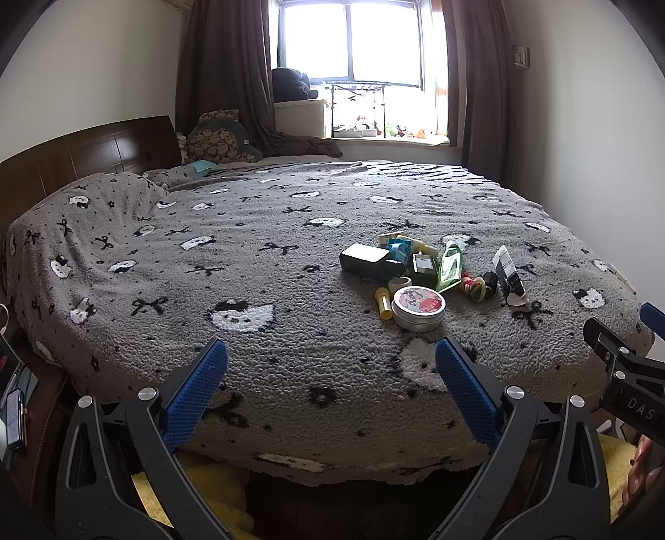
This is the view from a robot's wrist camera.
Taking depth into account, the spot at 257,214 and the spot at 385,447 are 25.3 inches apart.
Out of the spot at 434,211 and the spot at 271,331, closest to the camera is the spot at 271,331.
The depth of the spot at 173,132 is 54.4 inches.
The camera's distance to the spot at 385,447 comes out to 9.0 inches.
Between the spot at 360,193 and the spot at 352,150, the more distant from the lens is the spot at 352,150.
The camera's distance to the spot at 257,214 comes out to 27.3 inches.
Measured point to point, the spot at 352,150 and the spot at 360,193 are 43.8 inches apart.
